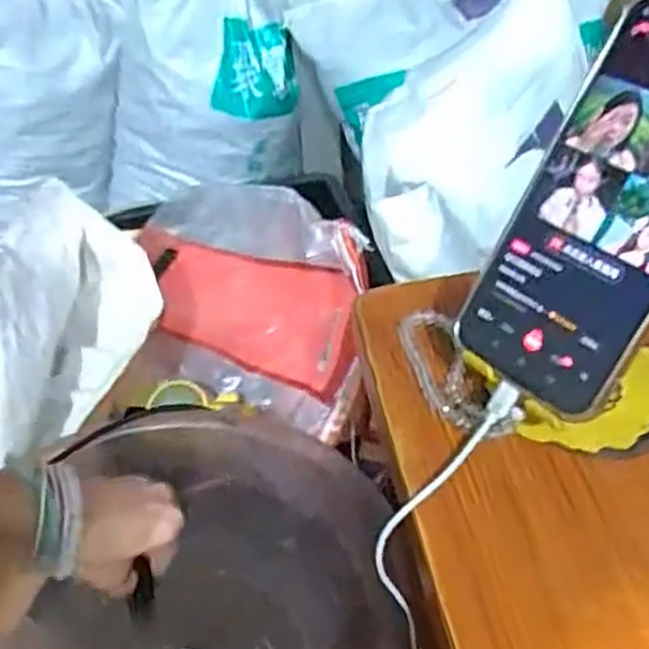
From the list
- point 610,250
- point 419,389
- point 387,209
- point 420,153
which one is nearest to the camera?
point 610,250

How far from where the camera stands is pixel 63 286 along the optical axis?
867mm

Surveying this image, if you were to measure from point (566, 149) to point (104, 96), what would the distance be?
3.001 ft

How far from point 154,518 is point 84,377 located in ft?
1.37

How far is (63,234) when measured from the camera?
85.6 centimetres

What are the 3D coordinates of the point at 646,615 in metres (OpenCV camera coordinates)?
(0.132, 0.119, 0.305)

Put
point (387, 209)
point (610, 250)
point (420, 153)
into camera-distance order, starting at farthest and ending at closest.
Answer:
1. point (420, 153)
2. point (387, 209)
3. point (610, 250)

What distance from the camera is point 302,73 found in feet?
3.53

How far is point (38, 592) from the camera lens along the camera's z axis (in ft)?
1.96

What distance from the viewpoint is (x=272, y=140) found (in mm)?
1108

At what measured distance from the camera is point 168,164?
1148 mm

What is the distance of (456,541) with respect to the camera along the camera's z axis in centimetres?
33.3

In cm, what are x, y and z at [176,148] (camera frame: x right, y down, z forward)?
(-21.0, -24.5, 112.4)

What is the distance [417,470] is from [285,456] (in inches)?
10.64

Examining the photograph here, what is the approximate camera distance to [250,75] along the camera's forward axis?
107.3cm

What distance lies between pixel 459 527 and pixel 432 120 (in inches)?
21.15

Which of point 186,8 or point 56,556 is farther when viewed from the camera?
point 186,8

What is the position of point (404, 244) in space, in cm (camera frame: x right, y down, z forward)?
(5.6, -5.5, 55.3)

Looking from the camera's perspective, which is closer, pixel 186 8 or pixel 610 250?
pixel 610 250

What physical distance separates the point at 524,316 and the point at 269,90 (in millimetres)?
775

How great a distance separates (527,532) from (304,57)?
0.86m

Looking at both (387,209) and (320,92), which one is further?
(320,92)

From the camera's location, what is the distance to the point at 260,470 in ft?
2.09
